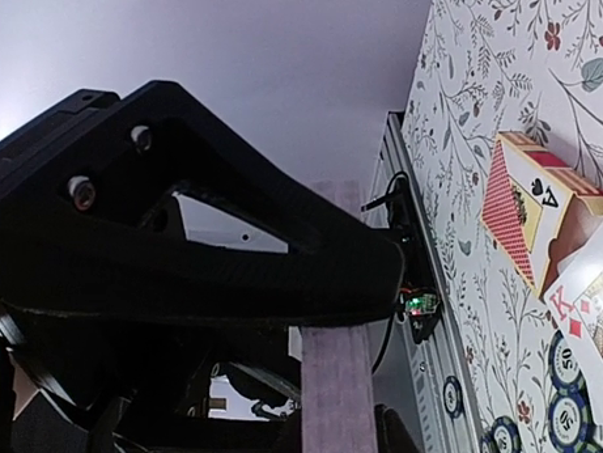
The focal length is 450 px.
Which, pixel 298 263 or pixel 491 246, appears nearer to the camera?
pixel 298 263

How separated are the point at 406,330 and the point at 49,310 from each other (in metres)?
0.488

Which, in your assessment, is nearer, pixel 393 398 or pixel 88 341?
pixel 88 341

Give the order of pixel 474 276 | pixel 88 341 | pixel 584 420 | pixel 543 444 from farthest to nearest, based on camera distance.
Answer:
1. pixel 474 276
2. pixel 543 444
3. pixel 584 420
4. pixel 88 341

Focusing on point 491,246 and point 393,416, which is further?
point 491,246

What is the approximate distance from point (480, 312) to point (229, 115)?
17.29 inches

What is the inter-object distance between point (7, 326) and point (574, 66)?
26.9cm

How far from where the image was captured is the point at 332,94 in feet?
1.937

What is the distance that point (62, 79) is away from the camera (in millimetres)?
552

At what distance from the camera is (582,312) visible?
0.598 ft

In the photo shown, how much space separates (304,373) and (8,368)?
0.087 meters

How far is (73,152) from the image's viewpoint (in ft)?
0.270

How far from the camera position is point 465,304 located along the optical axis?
35.7 centimetres

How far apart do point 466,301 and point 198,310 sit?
0.321m

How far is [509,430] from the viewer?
26.1cm

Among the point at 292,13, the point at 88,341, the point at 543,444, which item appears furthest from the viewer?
the point at 292,13

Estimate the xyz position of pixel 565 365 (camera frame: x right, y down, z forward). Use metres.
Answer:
(0.141, 0.078, 0.204)

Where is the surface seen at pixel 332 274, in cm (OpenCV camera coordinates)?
(0.6, 0.9, 8.1)

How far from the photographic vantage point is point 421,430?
0.441 metres

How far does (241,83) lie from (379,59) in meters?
0.187

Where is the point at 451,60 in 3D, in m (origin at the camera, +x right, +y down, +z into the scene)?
(0.140, -0.154, 0.381)

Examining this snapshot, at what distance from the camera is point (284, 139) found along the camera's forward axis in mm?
650

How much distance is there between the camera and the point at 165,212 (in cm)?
13.4
